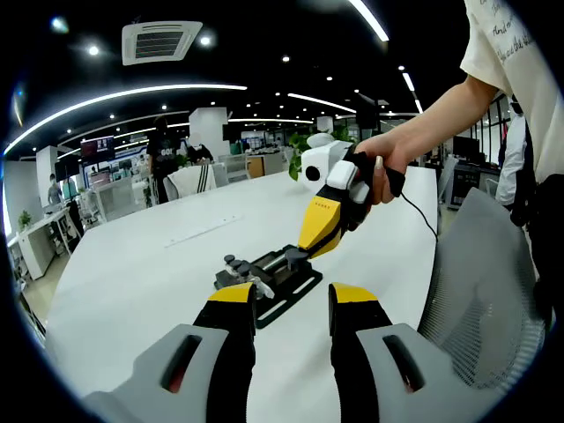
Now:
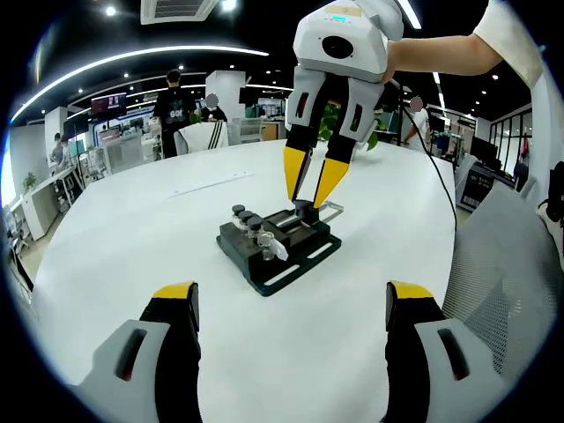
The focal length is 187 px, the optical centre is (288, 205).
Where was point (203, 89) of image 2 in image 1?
[187, 127]
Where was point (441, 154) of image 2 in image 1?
[426, 160]
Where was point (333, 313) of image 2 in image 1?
[317, 337]
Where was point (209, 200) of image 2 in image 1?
[203, 247]
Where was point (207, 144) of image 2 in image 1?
[196, 188]
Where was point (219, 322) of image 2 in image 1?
hidden
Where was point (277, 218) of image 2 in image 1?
[264, 262]
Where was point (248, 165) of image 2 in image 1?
[236, 208]
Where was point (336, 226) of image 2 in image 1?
[318, 260]
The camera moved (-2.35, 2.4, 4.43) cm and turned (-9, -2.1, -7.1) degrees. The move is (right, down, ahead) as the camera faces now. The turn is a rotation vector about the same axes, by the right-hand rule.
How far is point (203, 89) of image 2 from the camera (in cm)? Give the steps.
Match in image 1: (187, 127)
Lens distortion: too large to triangulate
Estimated depth ≈ 426.3 cm
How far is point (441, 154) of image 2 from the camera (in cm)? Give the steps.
Match in image 1: (426, 160)
Lens distortion: too large to triangulate
Estimated depth ≈ 328.3 cm
